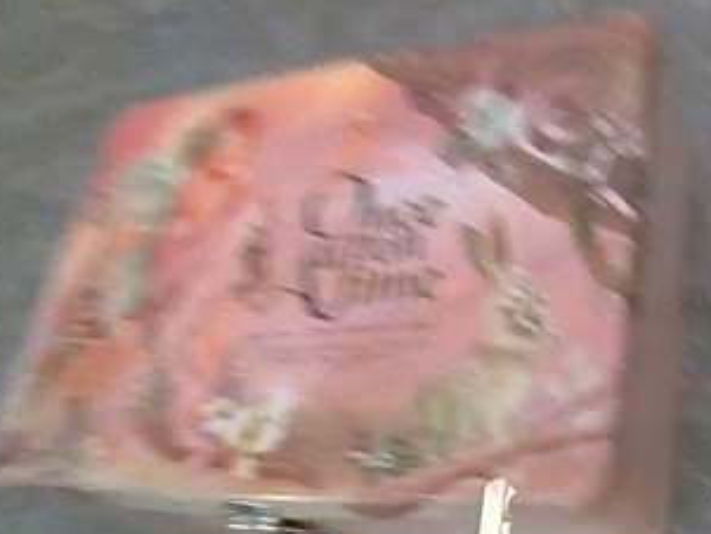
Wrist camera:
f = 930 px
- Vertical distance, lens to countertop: 31.5 cm.
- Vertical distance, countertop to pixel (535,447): 8.5 cm.
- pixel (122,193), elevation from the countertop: 8.7 cm.
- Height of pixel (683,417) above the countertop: 0.0 cm.
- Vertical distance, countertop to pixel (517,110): 8.5 cm.
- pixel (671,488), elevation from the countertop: 0.0 cm.
